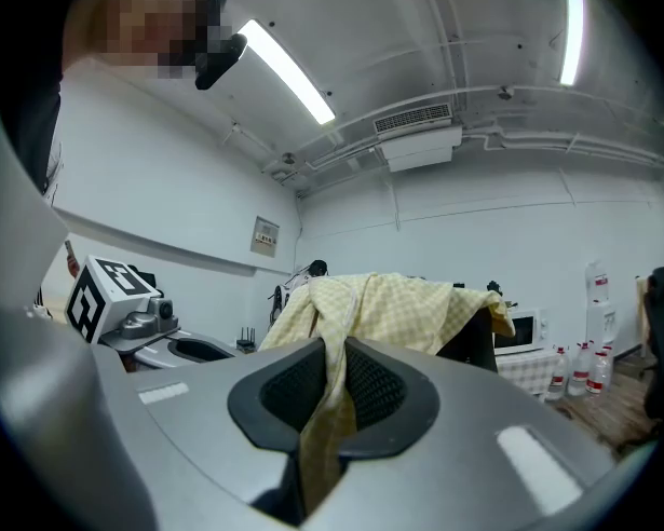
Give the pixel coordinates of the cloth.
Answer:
(328, 392)

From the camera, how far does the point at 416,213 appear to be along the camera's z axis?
199.9 cm

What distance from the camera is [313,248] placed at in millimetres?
2837

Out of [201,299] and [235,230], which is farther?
[235,230]

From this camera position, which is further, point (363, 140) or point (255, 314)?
point (255, 314)

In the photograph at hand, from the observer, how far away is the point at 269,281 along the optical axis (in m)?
2.561

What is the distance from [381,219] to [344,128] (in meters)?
1.435

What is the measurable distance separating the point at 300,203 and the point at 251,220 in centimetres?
123.1

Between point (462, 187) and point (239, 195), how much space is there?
10.237ft

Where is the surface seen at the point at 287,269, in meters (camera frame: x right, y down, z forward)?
(-0.787, 0.069, 2.861)

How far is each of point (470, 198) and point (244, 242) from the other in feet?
10.311

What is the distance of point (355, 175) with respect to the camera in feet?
8.210

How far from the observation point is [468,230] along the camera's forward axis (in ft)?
5.325

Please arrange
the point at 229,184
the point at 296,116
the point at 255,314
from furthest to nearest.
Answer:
the point at 255,314 → the point at 229,184 → the point at 296,116

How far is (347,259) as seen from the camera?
245.0cm

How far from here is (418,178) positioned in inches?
79.94

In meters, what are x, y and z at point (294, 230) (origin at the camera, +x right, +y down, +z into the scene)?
(-0.718, -0.662, 3.017)

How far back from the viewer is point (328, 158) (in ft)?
7.282
